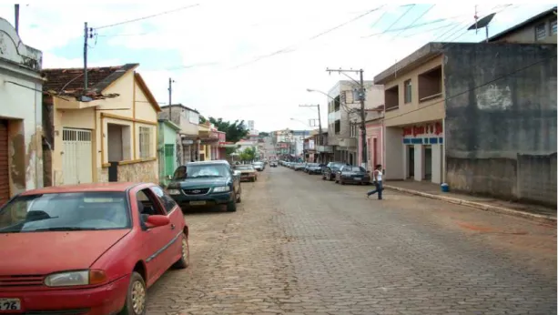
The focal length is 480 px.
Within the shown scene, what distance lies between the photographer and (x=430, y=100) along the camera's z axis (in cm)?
2561

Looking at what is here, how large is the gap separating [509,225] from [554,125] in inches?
527

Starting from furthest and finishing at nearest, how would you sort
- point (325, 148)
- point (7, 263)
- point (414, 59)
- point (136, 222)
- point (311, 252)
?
1. point (325, 148)
2. point (414, 59)
3. point (311, 252)
4. point (136, 222)
5. point (7, 263)

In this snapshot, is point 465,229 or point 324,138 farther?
point 324,138

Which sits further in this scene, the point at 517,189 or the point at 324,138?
the point at 324,138

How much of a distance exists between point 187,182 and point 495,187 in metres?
11.4

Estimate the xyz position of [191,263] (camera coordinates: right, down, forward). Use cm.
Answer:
(-134, 162, 741)

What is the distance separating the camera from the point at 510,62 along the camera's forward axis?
75.5ft

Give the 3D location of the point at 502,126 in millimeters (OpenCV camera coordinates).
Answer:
(10555, -1480, 22844)

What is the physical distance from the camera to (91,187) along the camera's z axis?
5.79 metres

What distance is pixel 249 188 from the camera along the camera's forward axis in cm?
2672

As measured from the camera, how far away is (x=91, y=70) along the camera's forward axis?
63.9 feet

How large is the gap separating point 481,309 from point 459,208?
38.4ft

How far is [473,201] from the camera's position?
56.5 ft

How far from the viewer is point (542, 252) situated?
8188mm

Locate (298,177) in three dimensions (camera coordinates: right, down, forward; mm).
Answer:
(1775, 1817, 45000)

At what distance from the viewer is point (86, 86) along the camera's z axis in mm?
15750

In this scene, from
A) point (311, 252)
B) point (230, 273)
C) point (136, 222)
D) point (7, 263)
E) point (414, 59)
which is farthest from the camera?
point (414, 59)

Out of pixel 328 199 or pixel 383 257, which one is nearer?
pixel 383 257

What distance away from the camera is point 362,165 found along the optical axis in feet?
124

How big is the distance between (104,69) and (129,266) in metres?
16.8

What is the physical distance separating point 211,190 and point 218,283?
7890 millimetres

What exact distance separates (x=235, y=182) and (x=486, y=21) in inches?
713
